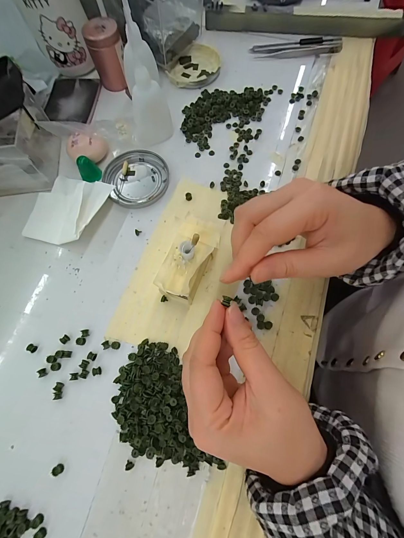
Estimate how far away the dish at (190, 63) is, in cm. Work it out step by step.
Opposite edges: (213, 48), (178, 88)
Physical size: about 7.7 cm
Apparent size = sqrt((213 - 178)^2 + (88 - 48)^2) = 53 px
Focal length: about 250 px
Distance from the camera = focal length * physical size / apparent size = 250 * 7.7 / 53 = 36.3 cm
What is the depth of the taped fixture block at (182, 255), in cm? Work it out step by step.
Opposite edges: (204, 222), (168, 298)
Physical size: about 8.4 cm
Apparent size = sqrt((204 - 168)^2 + (298 - 222)^2) = 84 px
Distance from the camera = focal length * physical size / apparent size = 250 * 8.4 / 84 = 25.0 cm
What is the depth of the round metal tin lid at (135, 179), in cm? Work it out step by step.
Opposite edges: (101, 179), (169, 179)
Physical size: about 8.2 cm
Apparent size = 169 - 101 = 68 px
Distance from the camera = focal length * physical size / apparent size = 250 * 8.2 / 68 = 30.1 cm
